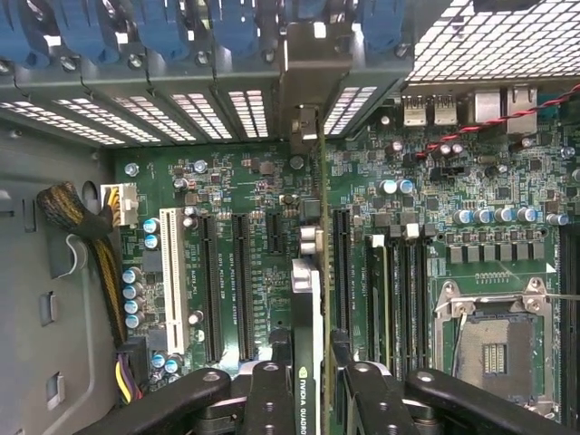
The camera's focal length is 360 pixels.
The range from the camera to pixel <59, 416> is 16.5 cm.
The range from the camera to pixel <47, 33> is 10.3 cm.
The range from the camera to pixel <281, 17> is 10.5 cm.
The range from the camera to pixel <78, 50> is 9.9 cm.
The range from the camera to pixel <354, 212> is 22.1 cm.
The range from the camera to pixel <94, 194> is 20.5 cm.
